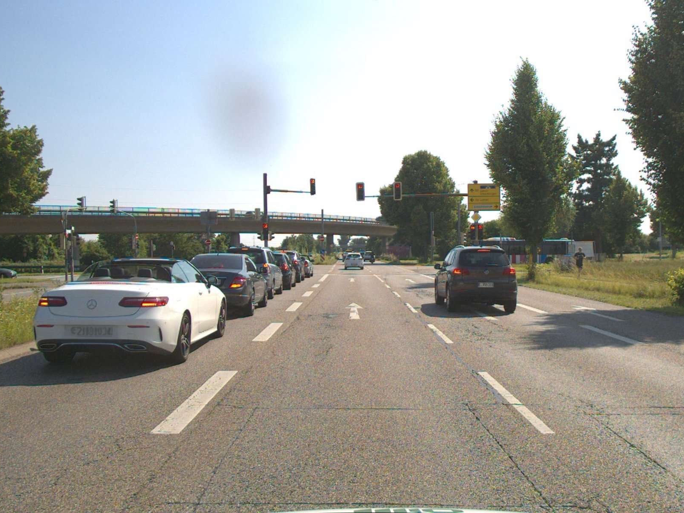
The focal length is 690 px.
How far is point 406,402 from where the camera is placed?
23.3 feet

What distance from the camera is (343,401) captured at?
7.10m

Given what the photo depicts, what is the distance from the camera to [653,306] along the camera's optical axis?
19937 millimetres

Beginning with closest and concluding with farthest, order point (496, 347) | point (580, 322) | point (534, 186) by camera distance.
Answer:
point (496, 347)
point (580, 322)
point (534, 186)

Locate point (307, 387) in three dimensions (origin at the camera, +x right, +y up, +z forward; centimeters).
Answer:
(-39, -141, 785)

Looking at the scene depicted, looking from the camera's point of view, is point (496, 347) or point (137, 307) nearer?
point (137, 307)

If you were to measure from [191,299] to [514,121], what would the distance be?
32.7 metres

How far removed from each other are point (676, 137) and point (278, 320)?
13.9m

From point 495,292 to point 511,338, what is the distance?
4.80 m

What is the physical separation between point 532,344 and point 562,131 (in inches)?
1199

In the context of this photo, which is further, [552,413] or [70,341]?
[70,341]

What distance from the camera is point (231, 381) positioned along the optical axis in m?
8.12

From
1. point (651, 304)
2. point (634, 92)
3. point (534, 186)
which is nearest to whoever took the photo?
point (651, 304)

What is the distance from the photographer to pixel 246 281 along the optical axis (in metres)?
16.1

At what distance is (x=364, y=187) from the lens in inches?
2095

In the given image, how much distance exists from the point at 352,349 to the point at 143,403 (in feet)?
14.3

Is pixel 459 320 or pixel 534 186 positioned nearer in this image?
pixel 459 320

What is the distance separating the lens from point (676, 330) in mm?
13708

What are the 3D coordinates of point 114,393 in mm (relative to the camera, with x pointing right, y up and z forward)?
(-2465, -1417, 7604)

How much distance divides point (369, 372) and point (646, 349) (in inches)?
199

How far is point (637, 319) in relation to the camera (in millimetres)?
15817

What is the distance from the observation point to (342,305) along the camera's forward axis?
1974 centimetres

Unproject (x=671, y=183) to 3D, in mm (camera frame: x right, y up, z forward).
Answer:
(10189, 2163, 20917)
